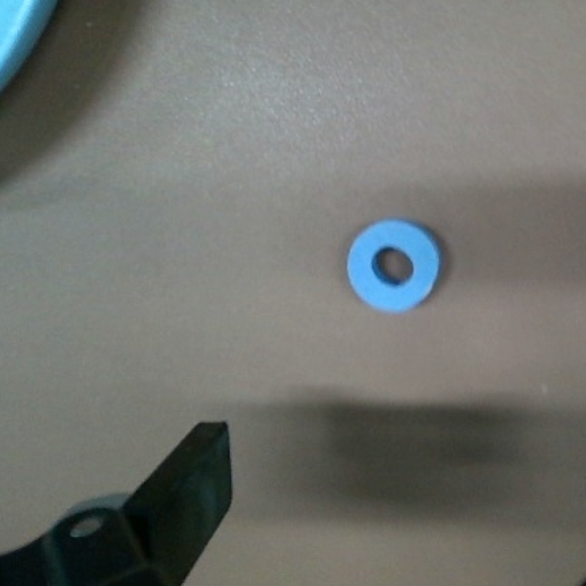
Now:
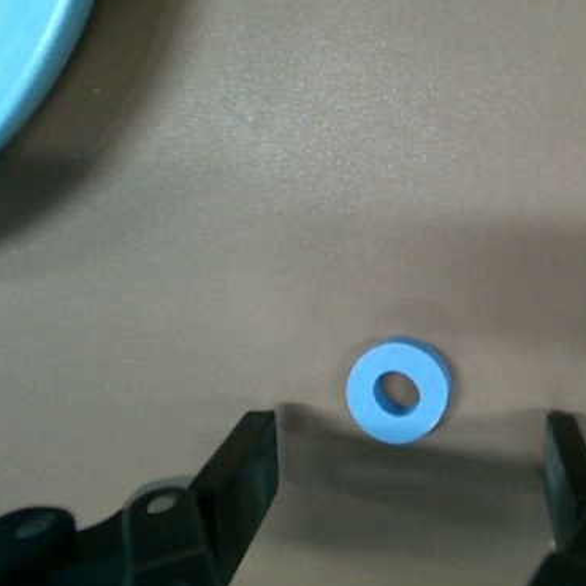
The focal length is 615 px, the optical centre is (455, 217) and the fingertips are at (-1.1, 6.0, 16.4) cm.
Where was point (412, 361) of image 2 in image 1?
[404, 237]
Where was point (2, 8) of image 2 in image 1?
out of view
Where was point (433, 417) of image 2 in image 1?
[426, 283]
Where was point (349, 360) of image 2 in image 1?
[347, 244]
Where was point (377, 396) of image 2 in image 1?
[375, 271]
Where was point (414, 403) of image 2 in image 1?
[409, 274]
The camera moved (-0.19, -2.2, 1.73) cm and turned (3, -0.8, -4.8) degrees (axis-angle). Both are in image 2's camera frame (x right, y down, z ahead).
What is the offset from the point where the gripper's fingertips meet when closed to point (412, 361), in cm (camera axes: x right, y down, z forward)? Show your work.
Same point in image 1: (404, 237)
Lens distortion: small
Without the rotation = (404, 237) rotated by (-3, 0.8, 4.8) degrees = (410, 265)
Shift in y = 265 - 361 = -96 px
Pixels from centre = 265 - 217 = 48 px
Depth = (focal length · move down - pixels from centre · move ahead) / shift = (615 · (-2.2) - 48 · 1.73) / (-96) = (-1353 - 83.04) / (-96) = -1436.04 / (-96) = 15.0 cm
Right of the camera = (x - centre x) · depth / focal length = (412 - 455) · 15.0 / 615 = -1.0 cm
Down from the camera = (y - centre y) · depth / focal length = (361 - 217) · 15.0 / 615 = 3.5 cm
Offset = (right, down, depth) - fingertips = (-1.0, 3.5, 15.0) - (-1.1, 6.0, 16.4) = (0.1, -2.5, -1.4) cm
Would the fingertips close on that exact spot? no
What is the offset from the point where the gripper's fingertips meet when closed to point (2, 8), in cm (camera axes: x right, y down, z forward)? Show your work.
Same point in image 1: out of view, so can't triangulate
Depth by eye ≈ 15.0 cm
Right of the camera ≈ -11.2 cm
Down from the camera ≈ -5.2 cm
Offset = (right, down, depth) - fingertips = (-11.2, -5.2, 15.0) - (-1.1, 6.0, 16.4) = (-10.1, -11.2, -1.4) cm
Would the fingertips close on that exact spot? no
